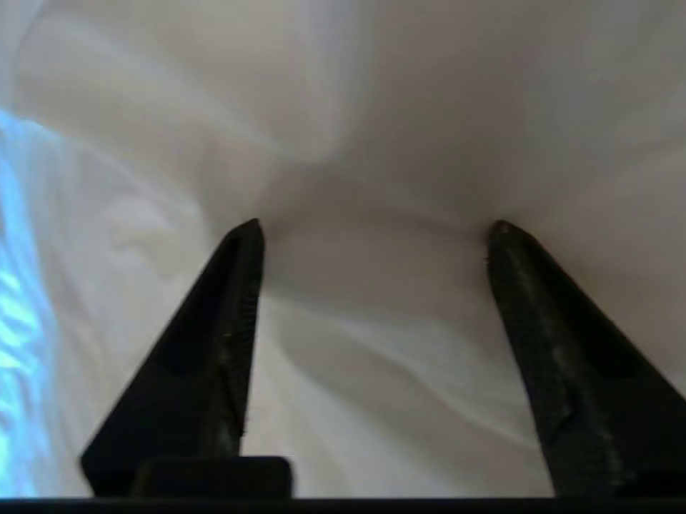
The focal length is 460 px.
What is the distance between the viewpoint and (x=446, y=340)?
139 mm

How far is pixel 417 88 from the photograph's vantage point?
118 millimetres

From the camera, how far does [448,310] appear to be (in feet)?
0.45

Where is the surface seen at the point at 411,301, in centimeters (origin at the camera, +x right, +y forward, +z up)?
(2.1, 14.1, -1.4)

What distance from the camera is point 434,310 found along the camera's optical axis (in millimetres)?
140

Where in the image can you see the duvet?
[383, 121]

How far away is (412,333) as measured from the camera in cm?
14.4

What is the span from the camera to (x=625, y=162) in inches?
4.45

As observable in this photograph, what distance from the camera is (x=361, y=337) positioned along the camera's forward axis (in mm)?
151

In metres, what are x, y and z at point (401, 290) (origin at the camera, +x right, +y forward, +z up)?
(0.018, 0.140, -0.010)

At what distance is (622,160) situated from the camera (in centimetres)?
11.3
